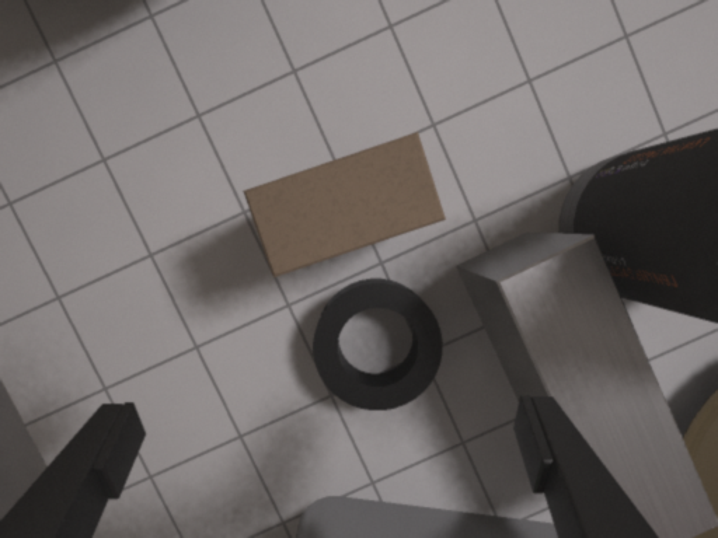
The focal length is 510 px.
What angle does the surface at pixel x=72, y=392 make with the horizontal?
About 0 degrees.
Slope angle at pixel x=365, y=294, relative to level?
About 0 degrees.
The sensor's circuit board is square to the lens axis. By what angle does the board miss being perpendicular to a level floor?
About 85 degrees.
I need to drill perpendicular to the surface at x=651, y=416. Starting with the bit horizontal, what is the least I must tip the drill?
About 90 degrees.
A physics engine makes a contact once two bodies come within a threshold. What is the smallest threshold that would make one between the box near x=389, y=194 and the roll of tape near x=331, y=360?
About 0.6in.
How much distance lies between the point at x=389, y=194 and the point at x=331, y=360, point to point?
About 3.3in.
